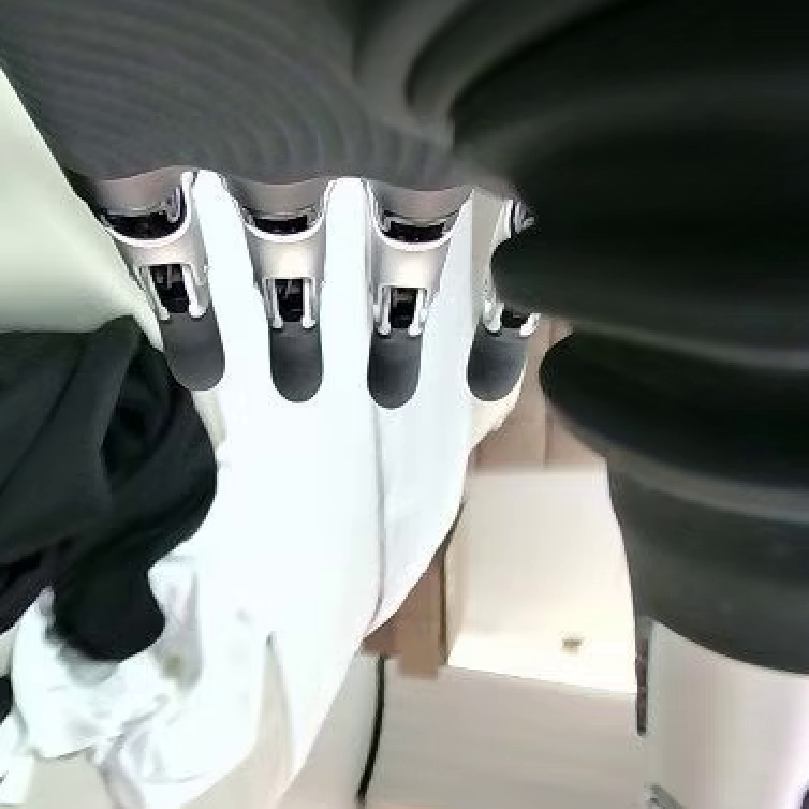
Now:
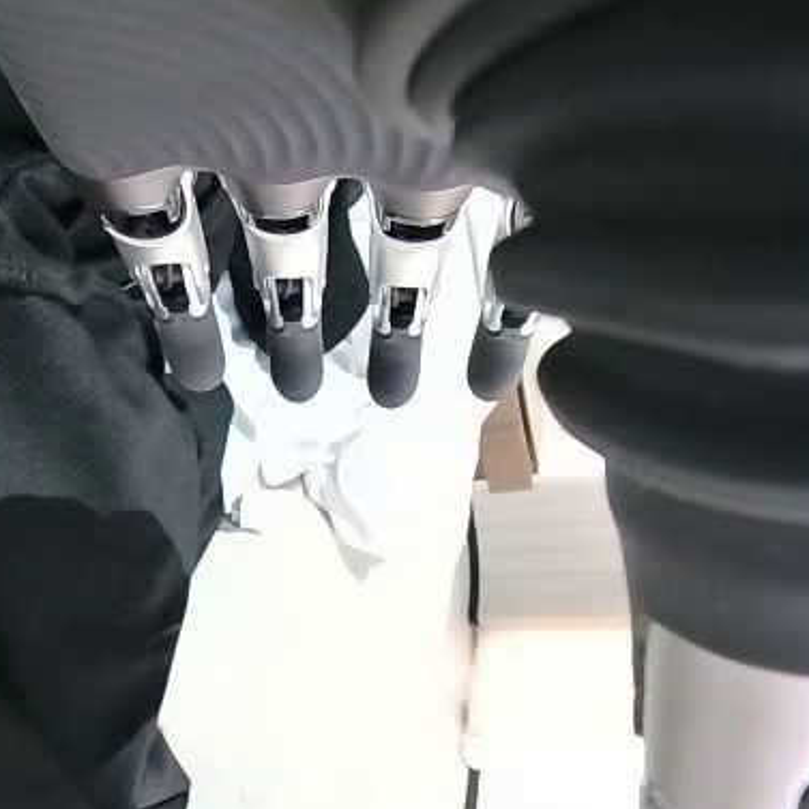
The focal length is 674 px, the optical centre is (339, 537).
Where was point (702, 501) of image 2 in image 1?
on the gripper
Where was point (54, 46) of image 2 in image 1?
on the gripper
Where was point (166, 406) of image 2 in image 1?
out of view
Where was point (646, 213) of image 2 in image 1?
on the gripper
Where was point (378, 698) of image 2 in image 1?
out of view
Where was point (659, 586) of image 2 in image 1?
on the gripper
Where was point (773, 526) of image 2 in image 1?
on the gripper
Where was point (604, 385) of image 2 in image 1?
on the gripper
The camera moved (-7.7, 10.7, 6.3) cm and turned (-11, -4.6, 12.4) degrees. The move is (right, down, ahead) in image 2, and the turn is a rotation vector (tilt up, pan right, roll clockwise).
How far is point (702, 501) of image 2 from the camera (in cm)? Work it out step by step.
Same point in image 1: it moves with the camera, so can't triangulate
Depth ≈ 6.0 cm
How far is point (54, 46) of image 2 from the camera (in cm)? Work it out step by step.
Same point in image 1: it moves with the camera, so can't triangulate
Depth ≈ 7.0 cm
